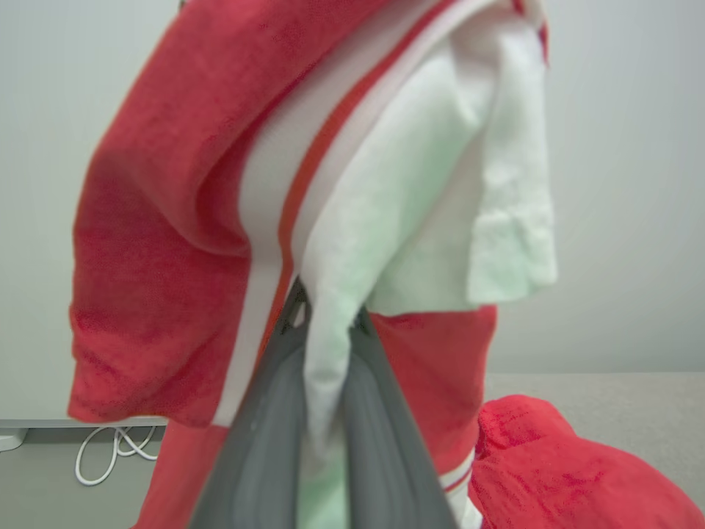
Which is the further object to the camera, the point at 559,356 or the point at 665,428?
the point at 559,356

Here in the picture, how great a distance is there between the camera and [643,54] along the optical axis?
0.644 metres

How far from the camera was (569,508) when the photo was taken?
0.752 feet

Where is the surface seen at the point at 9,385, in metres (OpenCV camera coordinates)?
(-0.672, 0.238, 0.636)

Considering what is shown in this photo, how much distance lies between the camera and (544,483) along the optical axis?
240 millimetres

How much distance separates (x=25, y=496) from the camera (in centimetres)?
59.7

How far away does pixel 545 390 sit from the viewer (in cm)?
48.0

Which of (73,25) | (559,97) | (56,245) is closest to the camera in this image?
(73,25)

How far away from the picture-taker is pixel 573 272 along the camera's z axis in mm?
779

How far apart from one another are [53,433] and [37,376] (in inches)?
7.63

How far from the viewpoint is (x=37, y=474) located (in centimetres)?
63.9

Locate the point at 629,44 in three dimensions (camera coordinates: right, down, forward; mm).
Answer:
(485, -385, 633)

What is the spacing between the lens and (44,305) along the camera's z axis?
60.4 cm

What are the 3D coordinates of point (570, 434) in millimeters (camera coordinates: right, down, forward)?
(156, 122, 264)

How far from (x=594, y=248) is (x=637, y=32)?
396mm

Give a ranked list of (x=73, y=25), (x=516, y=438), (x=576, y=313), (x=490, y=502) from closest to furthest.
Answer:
1. (x=490, y=502)
2. (x=516, y=438)
3. (x=73, y=25)
4. (x=576, y=313)

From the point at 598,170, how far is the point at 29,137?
998 mm

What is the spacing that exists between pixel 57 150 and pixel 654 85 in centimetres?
104.4

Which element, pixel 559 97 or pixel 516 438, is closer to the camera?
pixel 516 438

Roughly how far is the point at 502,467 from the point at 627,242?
72.6 cm

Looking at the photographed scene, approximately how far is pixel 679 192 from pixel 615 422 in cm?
60.2

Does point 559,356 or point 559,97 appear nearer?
point 559,97

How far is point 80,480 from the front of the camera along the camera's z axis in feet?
2.113
